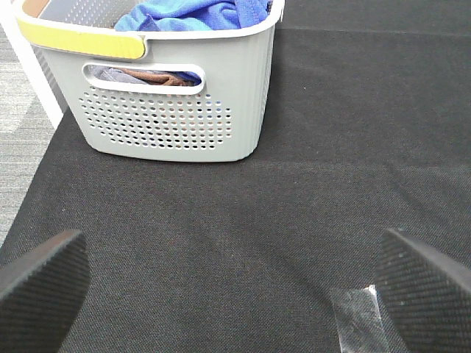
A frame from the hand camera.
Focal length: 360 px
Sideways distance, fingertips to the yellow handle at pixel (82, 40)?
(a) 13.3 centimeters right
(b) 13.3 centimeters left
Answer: b
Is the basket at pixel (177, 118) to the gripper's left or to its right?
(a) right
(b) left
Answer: b
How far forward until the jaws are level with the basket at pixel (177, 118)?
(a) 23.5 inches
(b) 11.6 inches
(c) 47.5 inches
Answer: b
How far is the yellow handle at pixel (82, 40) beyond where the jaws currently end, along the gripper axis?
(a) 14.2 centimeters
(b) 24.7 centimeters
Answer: b
